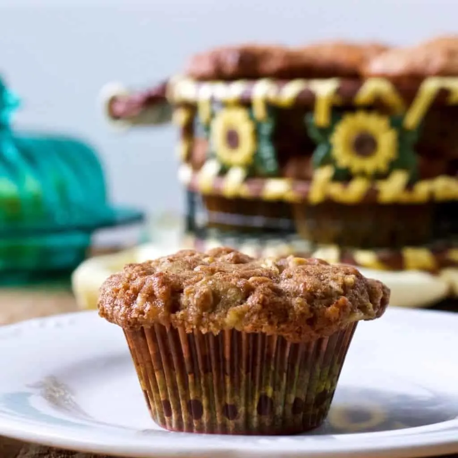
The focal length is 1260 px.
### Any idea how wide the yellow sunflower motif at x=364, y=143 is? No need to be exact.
around 30 millimetres

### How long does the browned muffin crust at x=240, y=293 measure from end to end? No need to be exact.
around 82 millimetres

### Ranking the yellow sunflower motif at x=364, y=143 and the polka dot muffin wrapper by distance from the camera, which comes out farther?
the yellow sunflower motif

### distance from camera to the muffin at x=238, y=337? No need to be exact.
around 363 millimetres

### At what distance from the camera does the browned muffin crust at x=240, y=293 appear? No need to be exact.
around 356 millimetres

